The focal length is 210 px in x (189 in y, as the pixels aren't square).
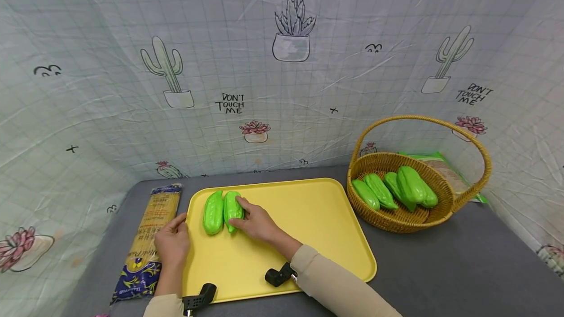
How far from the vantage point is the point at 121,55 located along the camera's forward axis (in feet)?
1.34

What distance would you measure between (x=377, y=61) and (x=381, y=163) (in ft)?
1.06

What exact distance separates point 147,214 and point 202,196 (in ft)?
0.45

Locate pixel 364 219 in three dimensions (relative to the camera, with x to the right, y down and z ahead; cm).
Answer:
(20.8, 17.0, 53.1)

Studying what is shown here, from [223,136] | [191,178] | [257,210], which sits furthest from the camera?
[191,178]

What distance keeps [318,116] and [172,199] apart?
47.2cm

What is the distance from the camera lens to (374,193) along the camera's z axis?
550 mm

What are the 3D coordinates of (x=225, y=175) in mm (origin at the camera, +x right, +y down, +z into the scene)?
(-184, 62, 692)

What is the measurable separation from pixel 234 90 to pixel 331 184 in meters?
0.38

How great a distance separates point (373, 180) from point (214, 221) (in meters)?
0.43

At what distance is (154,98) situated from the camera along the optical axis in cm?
48.3

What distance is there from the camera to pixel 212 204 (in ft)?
1.74

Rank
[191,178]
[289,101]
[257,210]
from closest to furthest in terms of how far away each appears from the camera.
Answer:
1. [257,210]
2. [289,101]
3. [191,178]

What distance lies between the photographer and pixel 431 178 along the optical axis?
0.57 m

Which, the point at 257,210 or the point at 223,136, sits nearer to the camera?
the point at 257,210

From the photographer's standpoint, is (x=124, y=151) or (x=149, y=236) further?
(x=124, y=151)

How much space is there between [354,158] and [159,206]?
530 millimetres

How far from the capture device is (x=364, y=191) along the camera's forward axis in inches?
21.80

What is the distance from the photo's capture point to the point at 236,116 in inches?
21.79

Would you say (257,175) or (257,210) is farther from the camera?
(257,175)

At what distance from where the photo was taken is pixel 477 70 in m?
0.52

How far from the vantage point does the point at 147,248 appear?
0.47m

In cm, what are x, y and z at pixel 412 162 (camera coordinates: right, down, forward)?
(37.9, 1.4, 60.9)
